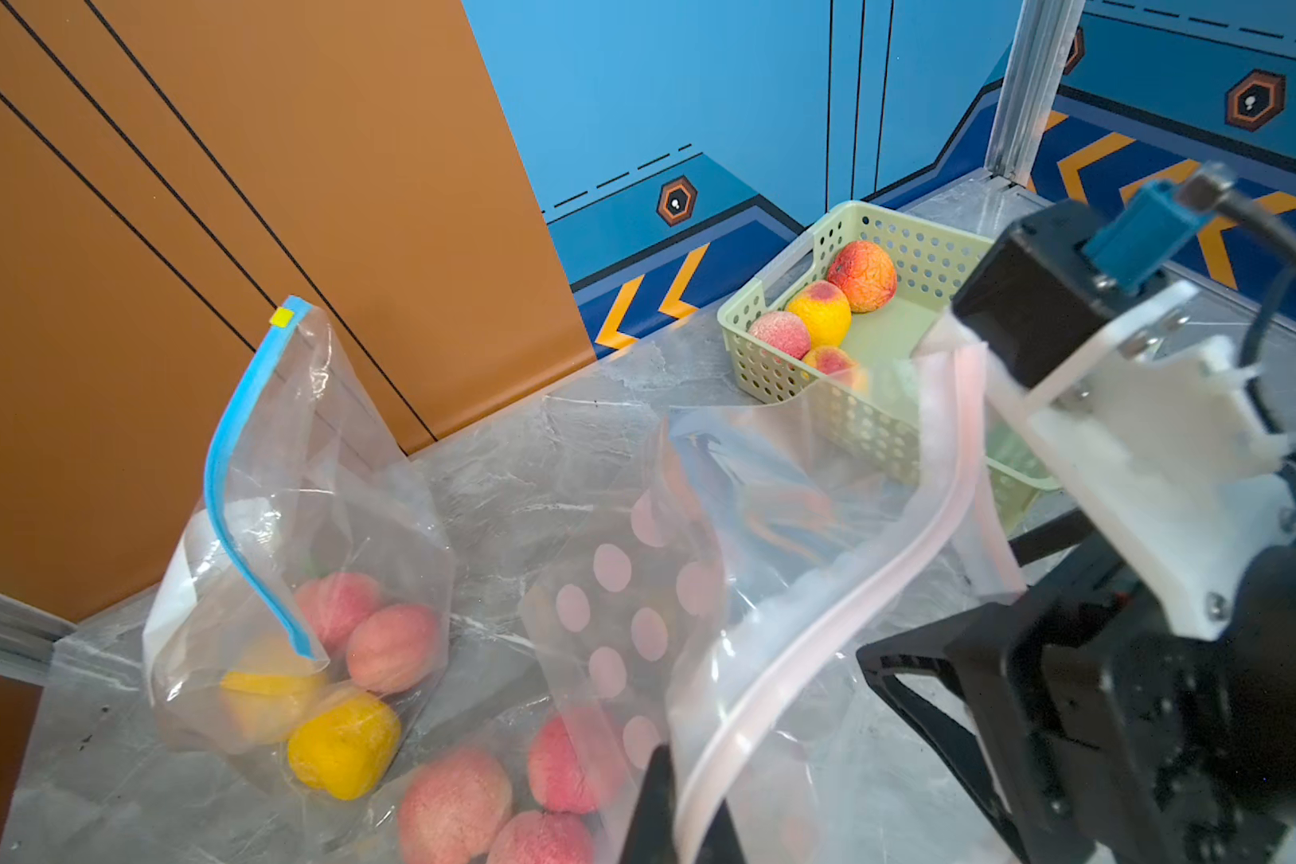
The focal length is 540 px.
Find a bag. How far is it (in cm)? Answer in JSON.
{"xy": [295, 628], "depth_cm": 25.7}
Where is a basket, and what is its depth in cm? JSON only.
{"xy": [937, 253], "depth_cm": 51.0}
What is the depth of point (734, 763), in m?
0.079
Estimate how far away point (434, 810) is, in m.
0.317
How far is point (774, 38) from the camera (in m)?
0.500
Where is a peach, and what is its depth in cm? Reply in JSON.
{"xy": [863, 273], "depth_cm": 52.4}
